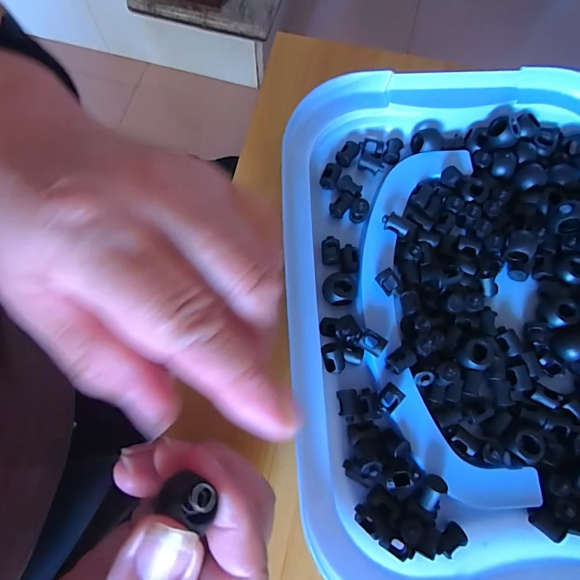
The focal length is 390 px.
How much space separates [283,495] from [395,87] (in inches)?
8.96

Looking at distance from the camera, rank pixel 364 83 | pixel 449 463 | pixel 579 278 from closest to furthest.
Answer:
pixel 449 463, pixel 579 278, pixel 364 83

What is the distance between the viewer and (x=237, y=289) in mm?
106

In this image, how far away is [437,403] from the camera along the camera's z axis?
0.609ft

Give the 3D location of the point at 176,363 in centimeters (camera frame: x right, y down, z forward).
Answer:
(-2.9, 1.9, 10.0)

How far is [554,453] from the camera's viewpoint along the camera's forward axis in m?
0.178

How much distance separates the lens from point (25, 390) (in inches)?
7.69

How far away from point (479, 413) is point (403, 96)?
0.180m

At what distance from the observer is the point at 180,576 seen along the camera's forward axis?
105 mm

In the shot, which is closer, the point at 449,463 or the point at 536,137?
the point at 449,463

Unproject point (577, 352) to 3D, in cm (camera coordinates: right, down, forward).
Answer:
(14.1, 3.0, 18.8)

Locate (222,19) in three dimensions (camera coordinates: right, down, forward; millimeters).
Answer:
(-135, -539, 767)

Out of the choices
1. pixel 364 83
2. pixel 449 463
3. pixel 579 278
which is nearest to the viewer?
pixel 449 463

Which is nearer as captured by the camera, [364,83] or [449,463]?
[449,463]

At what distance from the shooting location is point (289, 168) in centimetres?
20.3

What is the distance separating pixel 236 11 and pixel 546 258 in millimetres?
807

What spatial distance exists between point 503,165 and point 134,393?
0.730ft

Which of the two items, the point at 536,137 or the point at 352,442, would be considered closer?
the point at 352,442

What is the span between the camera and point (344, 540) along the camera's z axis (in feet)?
0.532

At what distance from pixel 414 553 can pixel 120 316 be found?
0.542ft

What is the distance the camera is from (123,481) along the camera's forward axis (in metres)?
0.133

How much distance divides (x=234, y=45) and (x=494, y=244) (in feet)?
2.609

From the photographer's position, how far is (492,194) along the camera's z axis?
0.701ft
